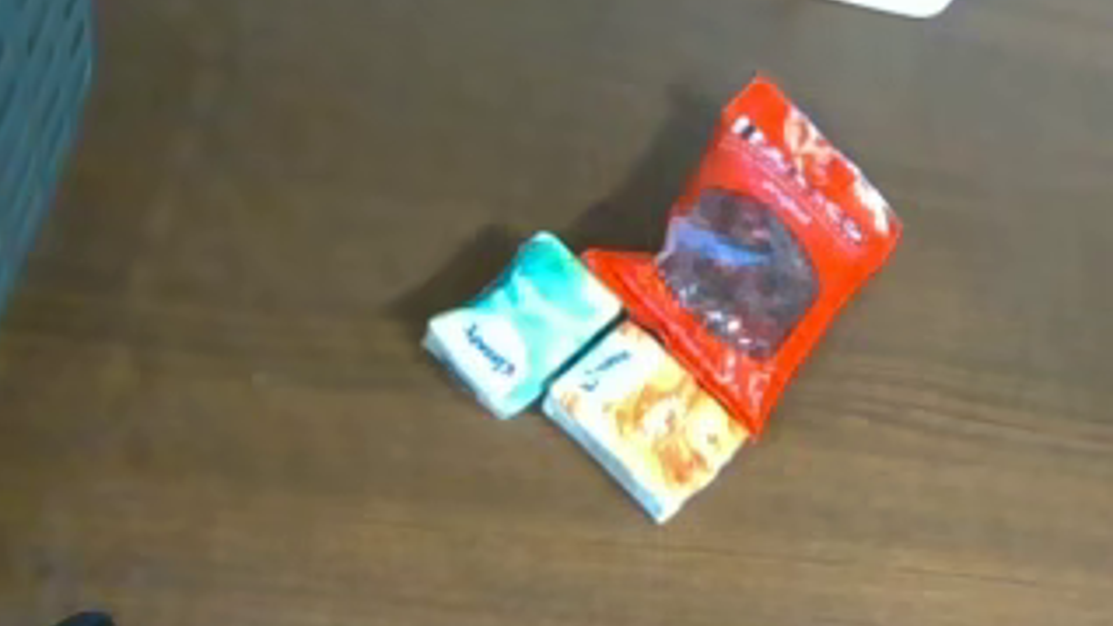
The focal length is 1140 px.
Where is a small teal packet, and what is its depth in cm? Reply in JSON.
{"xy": [516, 333], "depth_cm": 48.7}
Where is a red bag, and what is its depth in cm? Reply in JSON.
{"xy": [782, 225], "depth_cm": 54.5}
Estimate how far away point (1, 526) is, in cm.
42.7
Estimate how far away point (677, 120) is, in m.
0.61
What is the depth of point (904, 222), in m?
0.62
